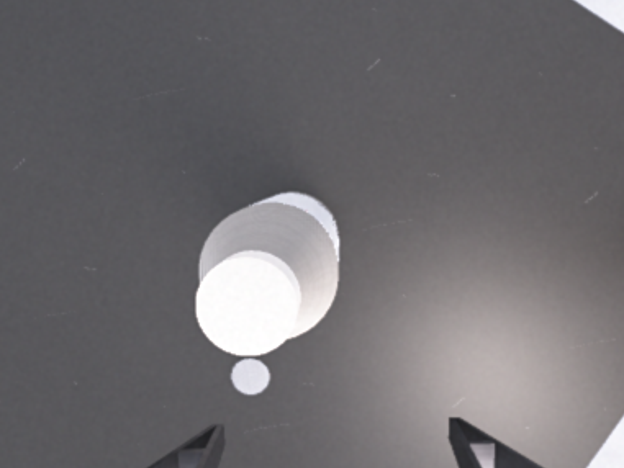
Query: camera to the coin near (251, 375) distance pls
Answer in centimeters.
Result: 32.4cm
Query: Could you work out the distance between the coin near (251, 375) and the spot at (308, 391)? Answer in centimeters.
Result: 3.8cm
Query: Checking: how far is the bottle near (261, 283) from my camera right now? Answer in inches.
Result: 6.0in
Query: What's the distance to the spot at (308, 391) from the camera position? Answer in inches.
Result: 12.8in
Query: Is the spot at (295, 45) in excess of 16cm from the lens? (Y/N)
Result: Y
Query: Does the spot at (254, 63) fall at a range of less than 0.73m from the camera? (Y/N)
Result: Y
